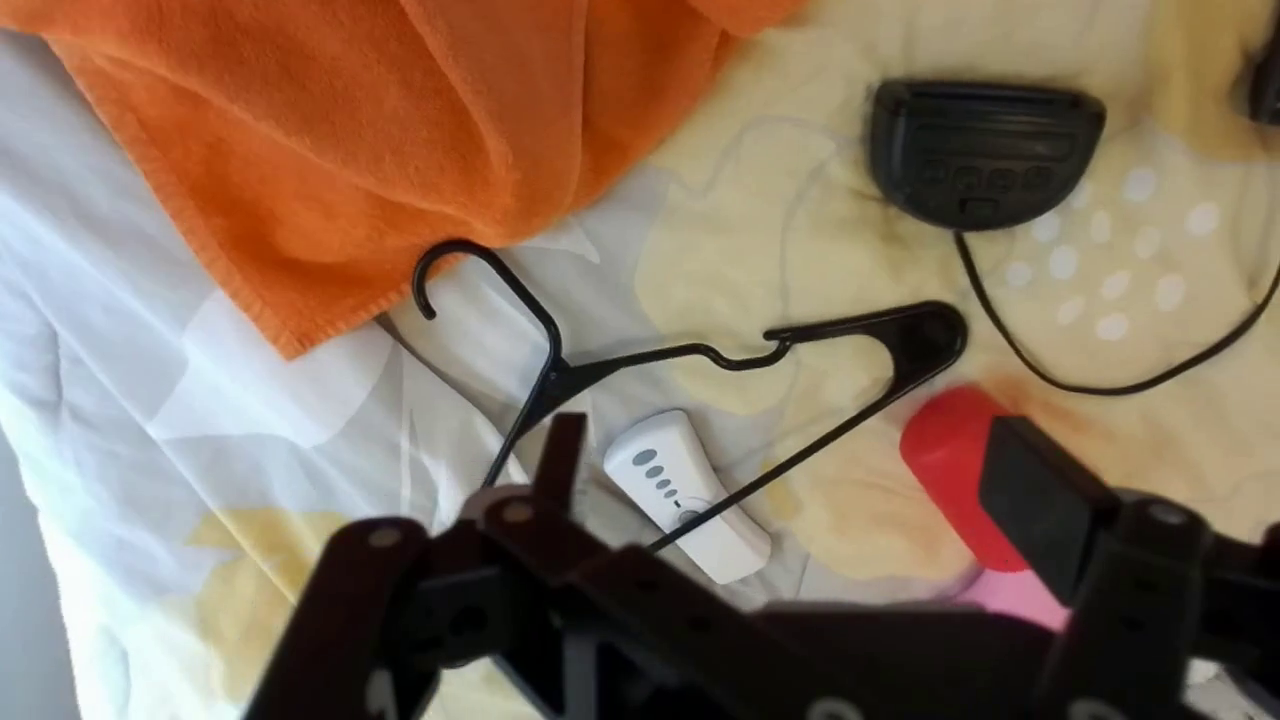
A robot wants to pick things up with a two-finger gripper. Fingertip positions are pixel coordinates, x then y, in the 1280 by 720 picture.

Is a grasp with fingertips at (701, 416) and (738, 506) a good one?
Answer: Yes

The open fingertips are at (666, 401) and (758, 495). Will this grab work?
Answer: Yes

